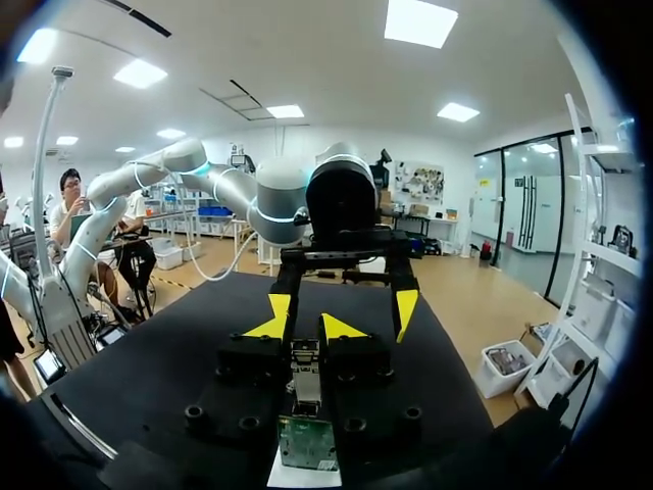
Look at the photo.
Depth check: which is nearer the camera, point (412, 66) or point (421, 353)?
Point (421, 353)
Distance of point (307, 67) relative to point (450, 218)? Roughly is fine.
3.7m
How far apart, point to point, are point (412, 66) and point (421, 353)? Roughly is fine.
2.6m
